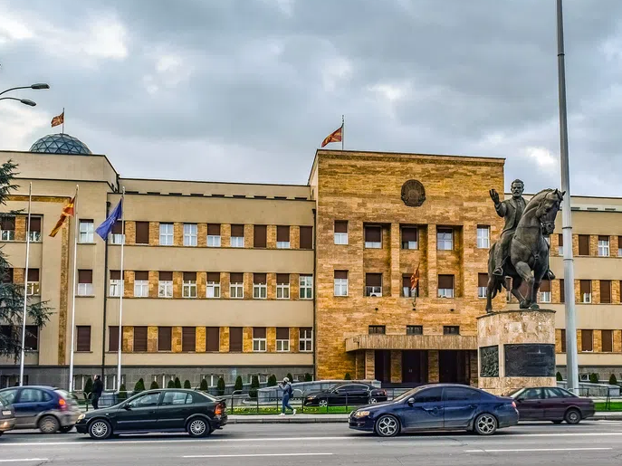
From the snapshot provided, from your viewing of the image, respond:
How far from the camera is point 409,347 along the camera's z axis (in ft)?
175

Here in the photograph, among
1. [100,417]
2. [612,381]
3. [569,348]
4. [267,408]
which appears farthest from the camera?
[612,381]

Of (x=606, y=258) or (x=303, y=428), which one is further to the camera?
(x=606, y=258)

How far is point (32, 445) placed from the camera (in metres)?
21.6

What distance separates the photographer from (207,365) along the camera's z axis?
2234 inches

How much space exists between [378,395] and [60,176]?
27404mm

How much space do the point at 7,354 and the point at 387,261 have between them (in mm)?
23975

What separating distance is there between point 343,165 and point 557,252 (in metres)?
16.8

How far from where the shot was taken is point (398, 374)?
5642 centimetres

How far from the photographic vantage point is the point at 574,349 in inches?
1094

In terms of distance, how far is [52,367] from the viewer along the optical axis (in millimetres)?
54792

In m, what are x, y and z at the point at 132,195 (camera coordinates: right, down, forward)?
(-11.35, -2.37, 57.28)

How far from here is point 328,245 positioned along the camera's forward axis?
188ft

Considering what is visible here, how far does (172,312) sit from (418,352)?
16.0 meters

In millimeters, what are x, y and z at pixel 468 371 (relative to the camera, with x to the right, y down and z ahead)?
(10245, 9018, 57222)

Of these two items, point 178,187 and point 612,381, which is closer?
point 612,381

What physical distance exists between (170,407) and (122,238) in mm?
32933

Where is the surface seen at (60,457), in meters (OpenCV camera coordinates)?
(-5.16, 4.63, 18.59)

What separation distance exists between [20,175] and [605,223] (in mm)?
39878

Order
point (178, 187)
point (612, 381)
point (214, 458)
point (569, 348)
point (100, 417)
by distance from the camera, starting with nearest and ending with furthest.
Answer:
point (214, 458) → point (100, 417) → point (569, 348) → point (612, 381) → point (178, 187)

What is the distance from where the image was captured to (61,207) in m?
55.9

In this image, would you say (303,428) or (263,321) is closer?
(303,428)

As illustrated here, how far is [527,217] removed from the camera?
1120 inches
